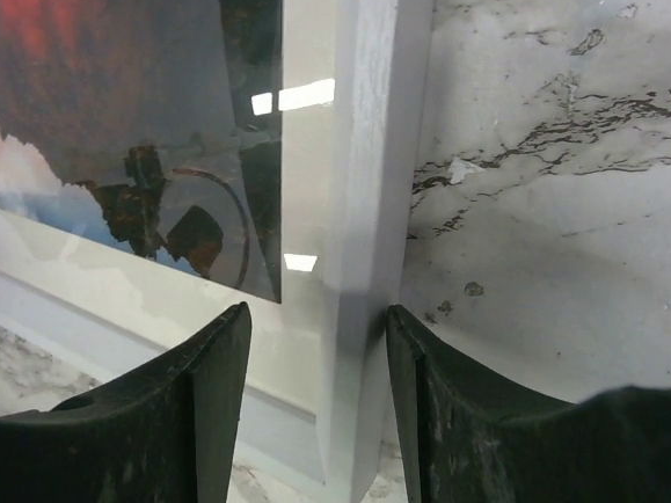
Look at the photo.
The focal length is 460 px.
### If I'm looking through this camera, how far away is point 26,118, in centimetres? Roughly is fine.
About 22cm

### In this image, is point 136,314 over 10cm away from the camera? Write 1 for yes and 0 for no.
1

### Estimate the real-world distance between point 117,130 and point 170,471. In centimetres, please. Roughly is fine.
About 16cm

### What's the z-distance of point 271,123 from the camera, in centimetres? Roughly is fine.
About 16cm

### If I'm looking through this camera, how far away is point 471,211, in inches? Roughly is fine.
About 5in

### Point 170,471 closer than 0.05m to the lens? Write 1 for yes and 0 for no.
0

